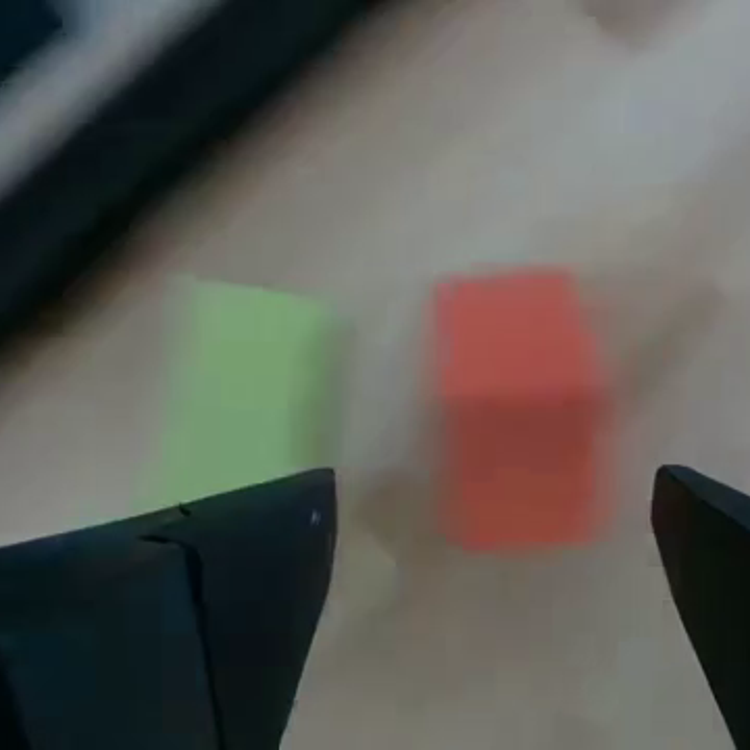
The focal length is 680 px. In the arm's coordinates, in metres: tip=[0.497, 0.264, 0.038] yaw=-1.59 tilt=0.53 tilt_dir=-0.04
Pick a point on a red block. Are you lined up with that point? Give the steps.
Red block: at (517, 407)
Spot straight below the gripper: (485, 501)
Offset right in the image: about 0.006 m
Offset up in the image: about 0.018 m
Image right, in the arm's axes = (cos(yaw), sin(yaw)) = (cos(-1.59), sin(-1.59)) = (-0.019, -1.000)
Image up, in the arm's axes = (-sin(yaw), cos(yaw)) = (1.000, -0.019)
Move = offset right * image right + offset up * image up = 0.006 * (-0.019, -1.000) + 0.018 * (1.000, -0.019) = (0.018, -0.006) m
Goal = tip + move = (0.497, 0.264) + (0.018, -0.006) = (0.515, 0.258) m
Length of the move = sqrt(0.018^2 + (-0.006)^2) = 0.019 m
Lined up (within 0.02 m)? 0.019 < 0.02, so yes
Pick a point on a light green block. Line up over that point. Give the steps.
Light green block: at (248, 396)
Spot straight below the gripper: (485, 501)
Offset right in the image: about -0.049 m
Offset up in the image: about 0.022 m
Image right, in the arm's axes = (cos(yaw), sin(yaw)) = (cos(-1.59), sin(-1.59)) = (-0.019, -1.000)
Image up, in the arm's axes = (-sin(yaw), cos(yaw)) = (1.000, -0.019)
Move = offset right * image right + offset up * image up = -0.049 * (-0.019, -1.000) + 0.022 * (1.000, -0.019) = (0.023, 0.049) m
Goal = tip + move = (0.497, 0.264) + (0.023, 0.049) = (0.520, 0.313) m
Length of the move = sqrt(0.023^2 + 0.049^2) = 0.054 m
Already lined up (within 0.02 m)? 0.054 >= 0.02, so no
